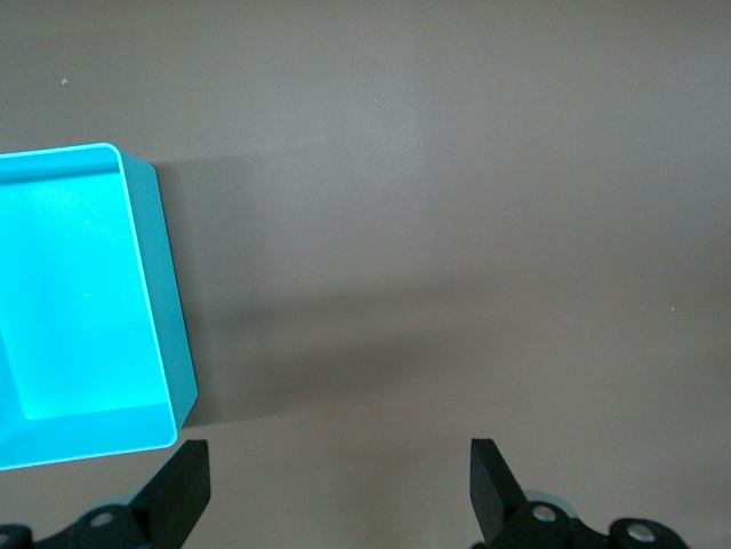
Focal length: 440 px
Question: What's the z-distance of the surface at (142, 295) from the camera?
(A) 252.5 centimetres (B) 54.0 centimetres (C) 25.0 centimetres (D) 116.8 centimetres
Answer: B

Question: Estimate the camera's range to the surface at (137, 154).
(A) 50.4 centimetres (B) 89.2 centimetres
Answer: A

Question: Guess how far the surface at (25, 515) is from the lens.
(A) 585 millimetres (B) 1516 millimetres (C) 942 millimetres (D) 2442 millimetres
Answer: A

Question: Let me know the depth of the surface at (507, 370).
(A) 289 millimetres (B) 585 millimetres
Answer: B

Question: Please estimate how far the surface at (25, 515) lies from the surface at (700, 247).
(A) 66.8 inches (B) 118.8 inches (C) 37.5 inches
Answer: C

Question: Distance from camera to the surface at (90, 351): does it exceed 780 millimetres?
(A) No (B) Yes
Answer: A

